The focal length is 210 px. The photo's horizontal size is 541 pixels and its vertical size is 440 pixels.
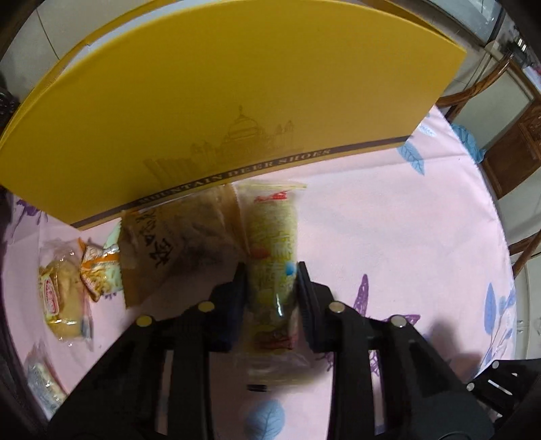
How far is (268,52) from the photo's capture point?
0.062 meters

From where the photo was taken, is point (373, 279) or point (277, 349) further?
point (373, 279)

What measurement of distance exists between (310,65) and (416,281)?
157 millimetres

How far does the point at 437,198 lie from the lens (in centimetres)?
14.6

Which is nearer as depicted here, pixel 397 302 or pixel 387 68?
pixel 387 68

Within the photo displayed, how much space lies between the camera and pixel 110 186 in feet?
0.336

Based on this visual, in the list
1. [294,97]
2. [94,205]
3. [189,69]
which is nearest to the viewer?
[189,69]

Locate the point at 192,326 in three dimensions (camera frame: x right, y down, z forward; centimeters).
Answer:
(-2.9, 4.2, 6.7)

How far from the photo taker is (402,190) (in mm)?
149

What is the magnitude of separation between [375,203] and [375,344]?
0.108m

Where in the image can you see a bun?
(61, 301)

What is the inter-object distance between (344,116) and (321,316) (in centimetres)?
11.0

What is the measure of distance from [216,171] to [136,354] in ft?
0.366

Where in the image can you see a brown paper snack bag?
(176, 244)

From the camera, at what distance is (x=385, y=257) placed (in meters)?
0.131

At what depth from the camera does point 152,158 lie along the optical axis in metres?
0.097

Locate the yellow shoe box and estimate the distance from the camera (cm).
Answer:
(216, 101), 7.9 cm

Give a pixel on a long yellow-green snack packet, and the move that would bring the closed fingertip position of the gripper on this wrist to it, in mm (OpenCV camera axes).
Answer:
[272, 250], offset (1, -16, -22)

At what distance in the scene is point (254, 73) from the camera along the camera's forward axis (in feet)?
0.232

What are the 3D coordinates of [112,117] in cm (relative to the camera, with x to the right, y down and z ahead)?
(-6.8, -4.3, 6.3)

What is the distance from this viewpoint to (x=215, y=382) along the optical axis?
0.334 ft
